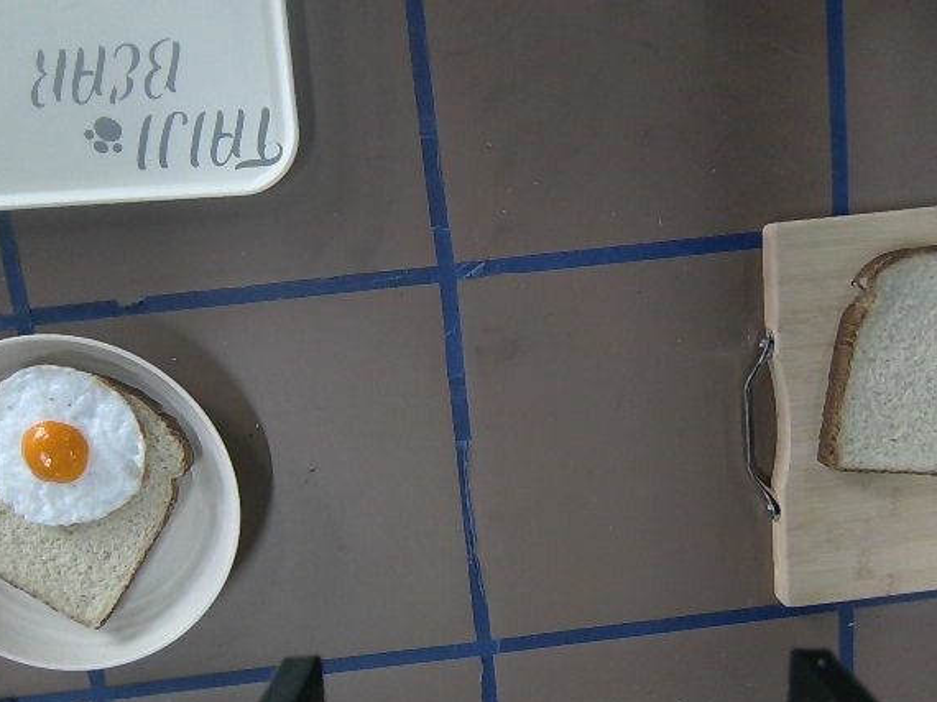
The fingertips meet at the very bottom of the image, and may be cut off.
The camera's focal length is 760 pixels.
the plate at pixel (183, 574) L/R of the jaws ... left
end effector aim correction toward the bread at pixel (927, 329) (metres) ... right 0.240, up 0.064
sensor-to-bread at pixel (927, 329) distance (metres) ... 0.445
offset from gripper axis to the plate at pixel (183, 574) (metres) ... left 0.201, down 0.084
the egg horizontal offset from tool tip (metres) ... left 0.253
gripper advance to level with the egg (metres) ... 0.264
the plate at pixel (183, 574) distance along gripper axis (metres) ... 0.294
